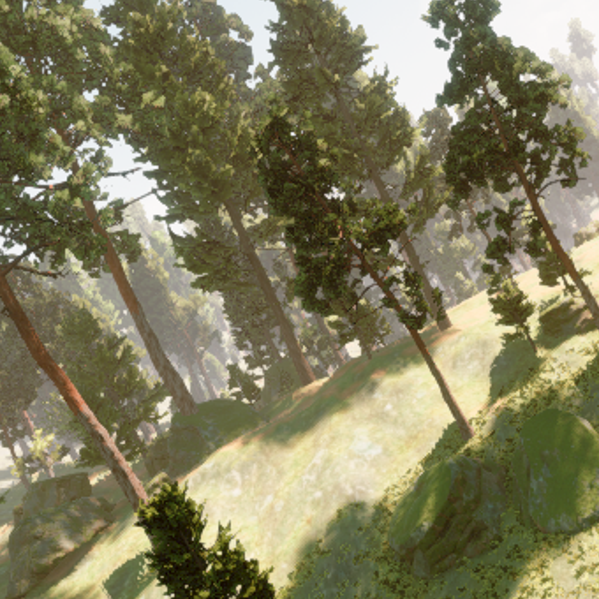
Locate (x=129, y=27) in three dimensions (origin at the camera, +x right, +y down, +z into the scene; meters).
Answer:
(-16.59, -27.09, 56.43)

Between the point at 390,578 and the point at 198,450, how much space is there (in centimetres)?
2605

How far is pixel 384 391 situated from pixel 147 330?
83.4ft

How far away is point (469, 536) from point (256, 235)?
1612 inches

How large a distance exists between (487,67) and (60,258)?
35284mm

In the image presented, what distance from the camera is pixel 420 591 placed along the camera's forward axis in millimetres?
29894

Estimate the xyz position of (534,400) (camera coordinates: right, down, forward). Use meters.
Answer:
(14.64, 6.21, 33.98)

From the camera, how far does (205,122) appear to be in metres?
56.2

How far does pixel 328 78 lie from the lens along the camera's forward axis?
51.1 m

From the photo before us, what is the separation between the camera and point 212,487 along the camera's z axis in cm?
4651

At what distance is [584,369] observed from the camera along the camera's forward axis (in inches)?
1317

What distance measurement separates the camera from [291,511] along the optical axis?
40226 millimetres

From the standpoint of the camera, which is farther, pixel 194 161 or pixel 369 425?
pixel 194 161

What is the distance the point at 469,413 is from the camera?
38251mm

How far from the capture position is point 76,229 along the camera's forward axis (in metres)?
44.6

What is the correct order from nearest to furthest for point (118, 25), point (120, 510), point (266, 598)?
1. point (266, 598)
2. point (120, 510)
3. point (118, 25)

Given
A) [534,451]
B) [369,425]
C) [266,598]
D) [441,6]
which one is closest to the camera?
[266,598]

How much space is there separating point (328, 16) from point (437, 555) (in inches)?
1864

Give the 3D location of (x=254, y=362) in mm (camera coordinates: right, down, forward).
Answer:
(-5331, 7725, 72271)

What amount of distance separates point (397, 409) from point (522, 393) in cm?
1057

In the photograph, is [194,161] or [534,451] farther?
[194,161]

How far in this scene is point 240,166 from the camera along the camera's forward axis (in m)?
57.8

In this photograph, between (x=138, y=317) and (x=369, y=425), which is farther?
(x=138, y=317)
